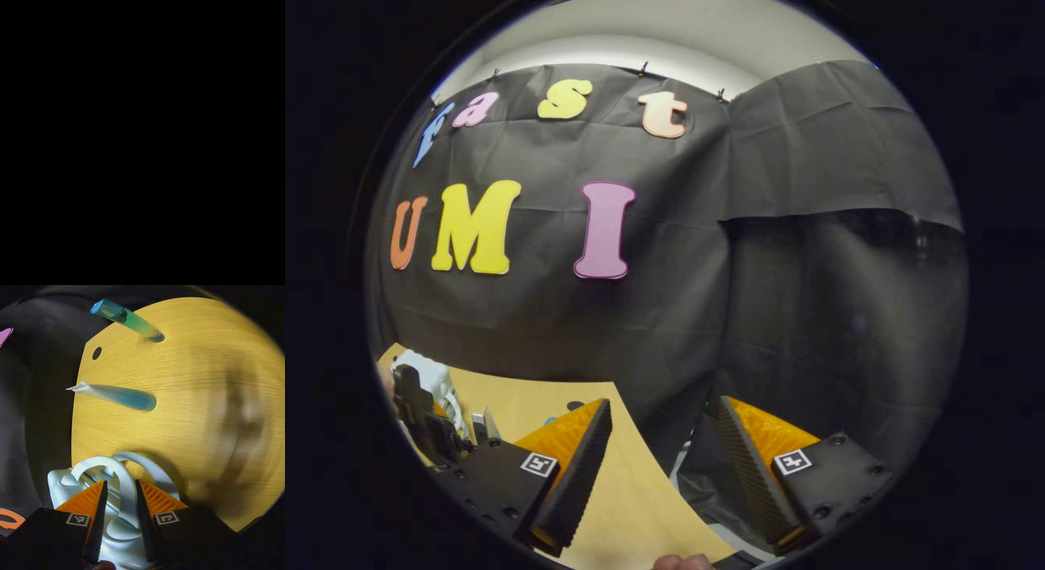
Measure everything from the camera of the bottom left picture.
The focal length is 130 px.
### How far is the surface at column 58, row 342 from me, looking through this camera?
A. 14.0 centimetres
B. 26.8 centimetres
B

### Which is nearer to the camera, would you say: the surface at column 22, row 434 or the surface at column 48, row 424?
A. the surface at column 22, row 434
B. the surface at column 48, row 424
A

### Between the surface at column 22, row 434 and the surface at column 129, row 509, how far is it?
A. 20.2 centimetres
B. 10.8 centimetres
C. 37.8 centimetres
C

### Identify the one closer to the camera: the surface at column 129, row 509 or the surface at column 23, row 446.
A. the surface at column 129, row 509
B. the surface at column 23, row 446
A

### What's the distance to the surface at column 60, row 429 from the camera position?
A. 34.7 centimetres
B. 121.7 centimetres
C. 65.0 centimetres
A

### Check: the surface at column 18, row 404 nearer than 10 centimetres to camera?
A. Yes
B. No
B

